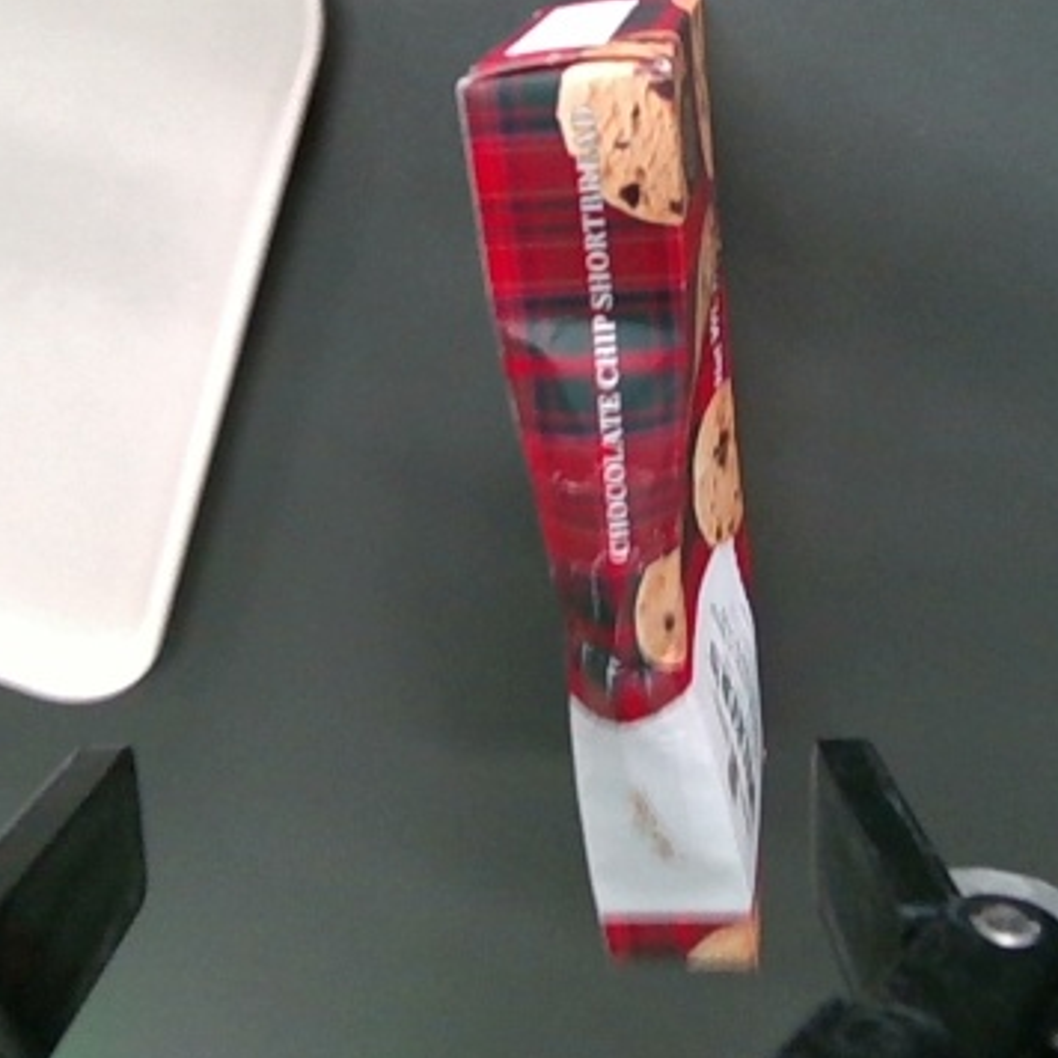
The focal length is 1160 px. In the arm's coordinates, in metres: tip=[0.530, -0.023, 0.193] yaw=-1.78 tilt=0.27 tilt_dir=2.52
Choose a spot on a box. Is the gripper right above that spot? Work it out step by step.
Box: at (619, 453)
Spot straight below the gripper: (533, 478)
Offset right in the picture ~ 0.018 m
Offset up in the picture ~ 0.008 m
Picture right, in the arm's axes = (cos(yaw), sin(yaw)) = (cos(-1.78), sin(-1.78)) = (-0.208, -0.978)
Picture up, in the arm's axes = (-sin(yaw), cos(yaw)) = (0.978, -0.208)
Move = offset right * picture right + offset up * picture up = 0.018 * (-0.208, -0.978) + 0.008 * (0.978, -0.208) = (0.004, -0.019) m
Goal = tip + move = (0.530, -0.023) + (0.004, -0.019) = (0.534, -0.042) m
Length of the move = sqrt(0.004**2 + (-0.019)**2) = 0.019 m
Lined up (within 0.02 m)? 0.019 < 0.02, so yes
